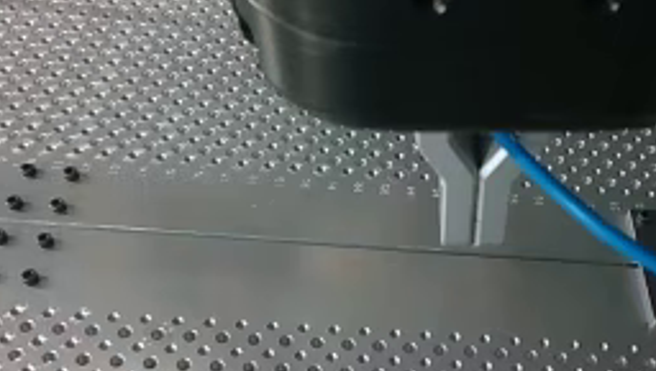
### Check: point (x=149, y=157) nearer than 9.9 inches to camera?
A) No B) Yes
A)

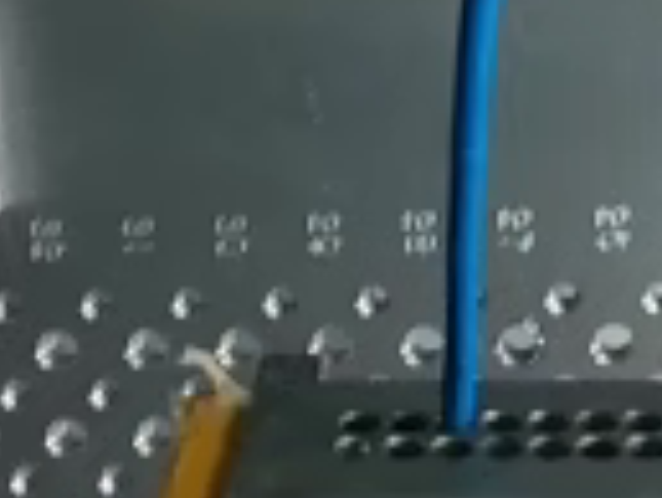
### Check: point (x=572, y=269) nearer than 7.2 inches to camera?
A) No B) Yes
A)

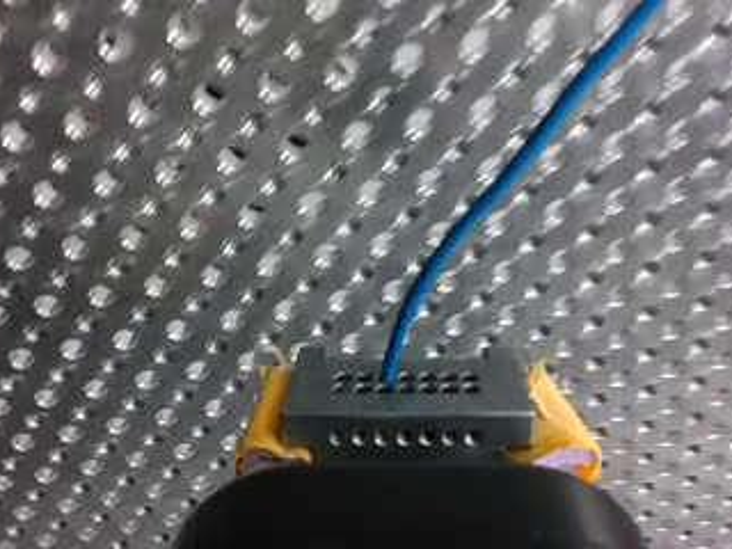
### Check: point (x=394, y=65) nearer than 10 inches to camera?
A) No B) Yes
B)

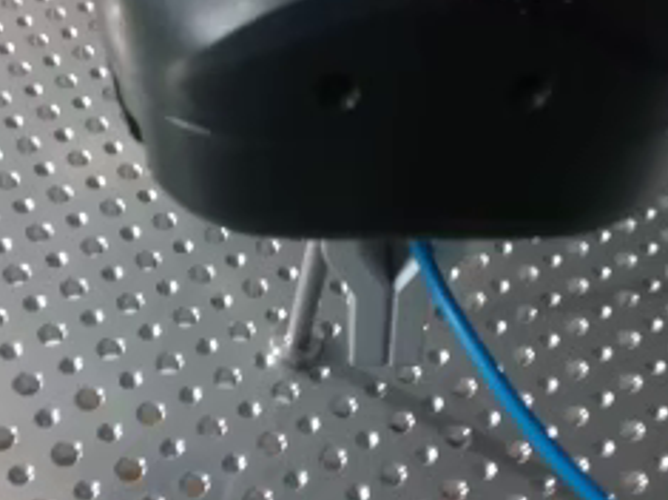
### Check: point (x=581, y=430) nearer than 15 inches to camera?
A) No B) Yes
B)

